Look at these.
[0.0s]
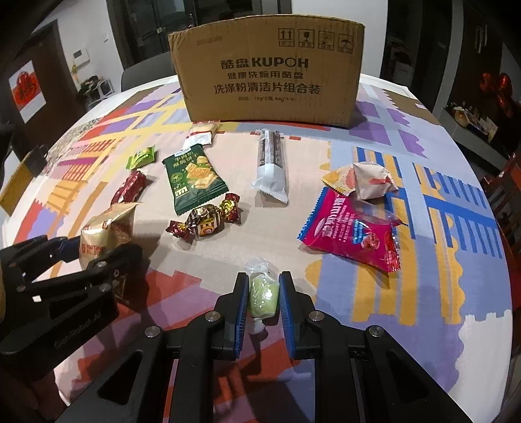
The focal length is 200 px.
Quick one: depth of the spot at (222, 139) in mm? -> 236 mm
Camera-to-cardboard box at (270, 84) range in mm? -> 202 mm
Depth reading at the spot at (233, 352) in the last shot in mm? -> 60 mm
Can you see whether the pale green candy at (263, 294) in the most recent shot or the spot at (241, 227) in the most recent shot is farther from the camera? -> the spot at (241, 227) in the most recent shot
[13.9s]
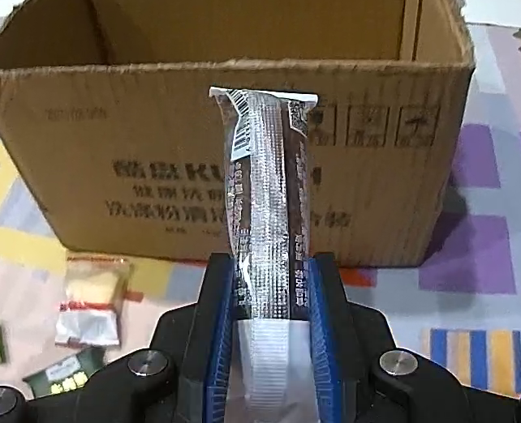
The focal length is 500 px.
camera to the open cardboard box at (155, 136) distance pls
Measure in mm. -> 223 mm
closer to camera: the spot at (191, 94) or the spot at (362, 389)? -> the spot at (362, 389)
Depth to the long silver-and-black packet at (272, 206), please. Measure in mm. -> 124 mm
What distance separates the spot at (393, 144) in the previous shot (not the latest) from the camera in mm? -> 218 mm
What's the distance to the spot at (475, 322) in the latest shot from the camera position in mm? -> 270 mm
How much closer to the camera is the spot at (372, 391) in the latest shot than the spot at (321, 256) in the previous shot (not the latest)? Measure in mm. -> 68 mm
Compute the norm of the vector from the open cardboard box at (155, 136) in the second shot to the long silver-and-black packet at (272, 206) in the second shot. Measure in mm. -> 116 mm
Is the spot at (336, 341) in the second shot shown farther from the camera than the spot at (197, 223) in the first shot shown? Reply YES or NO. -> NO
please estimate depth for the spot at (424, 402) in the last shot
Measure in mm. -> 69 mm
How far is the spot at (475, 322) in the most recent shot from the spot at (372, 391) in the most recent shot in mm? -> 225 mm
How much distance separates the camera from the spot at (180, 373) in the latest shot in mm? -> 77 mm
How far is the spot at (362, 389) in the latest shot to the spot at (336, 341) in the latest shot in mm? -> 12 mm
